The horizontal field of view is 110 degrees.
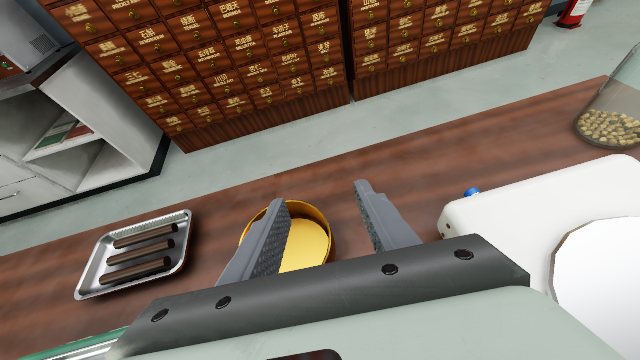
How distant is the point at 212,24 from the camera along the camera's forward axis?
1290 millimetres

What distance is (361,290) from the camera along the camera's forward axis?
5.9 centimetres

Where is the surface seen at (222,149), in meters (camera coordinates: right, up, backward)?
(-0.814, 0.255, -1.875)

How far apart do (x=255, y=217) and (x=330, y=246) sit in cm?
11.3

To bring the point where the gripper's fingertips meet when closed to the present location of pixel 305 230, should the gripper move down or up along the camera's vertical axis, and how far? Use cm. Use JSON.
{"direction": "down", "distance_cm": 5.5}

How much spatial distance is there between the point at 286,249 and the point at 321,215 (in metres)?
0.076

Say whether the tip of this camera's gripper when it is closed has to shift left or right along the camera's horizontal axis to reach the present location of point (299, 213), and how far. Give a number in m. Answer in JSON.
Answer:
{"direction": "left", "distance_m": 0.032}

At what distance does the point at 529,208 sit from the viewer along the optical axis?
0.218 meters

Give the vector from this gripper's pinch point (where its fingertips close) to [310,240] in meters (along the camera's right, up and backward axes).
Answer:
(-0.015, -0.066, -0.130)

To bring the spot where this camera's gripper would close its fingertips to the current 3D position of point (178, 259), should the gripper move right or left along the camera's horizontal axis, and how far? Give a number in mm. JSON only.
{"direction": "left", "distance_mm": 215}

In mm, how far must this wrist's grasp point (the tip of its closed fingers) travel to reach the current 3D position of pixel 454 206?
149

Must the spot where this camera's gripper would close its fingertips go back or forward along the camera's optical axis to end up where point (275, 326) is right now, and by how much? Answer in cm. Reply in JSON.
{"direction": "back", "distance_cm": 12.8}

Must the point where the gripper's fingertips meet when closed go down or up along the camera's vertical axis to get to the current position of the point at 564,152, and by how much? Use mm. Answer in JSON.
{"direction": "up", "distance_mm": 58}

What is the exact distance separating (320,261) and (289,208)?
85 mm

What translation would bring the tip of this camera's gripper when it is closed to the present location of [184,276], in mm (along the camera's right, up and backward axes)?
(-197, -121, -139)

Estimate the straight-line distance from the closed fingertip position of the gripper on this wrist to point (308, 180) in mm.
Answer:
202

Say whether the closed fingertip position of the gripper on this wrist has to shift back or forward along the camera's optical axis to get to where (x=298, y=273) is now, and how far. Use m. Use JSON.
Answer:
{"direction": "back", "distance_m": 0.113}

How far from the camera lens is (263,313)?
60mm

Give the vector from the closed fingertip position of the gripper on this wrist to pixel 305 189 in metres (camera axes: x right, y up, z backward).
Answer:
(-0.025, 0.003, -0.190)

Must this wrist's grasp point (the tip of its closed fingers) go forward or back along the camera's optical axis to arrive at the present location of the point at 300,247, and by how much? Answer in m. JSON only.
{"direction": "forward", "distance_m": 0.127}
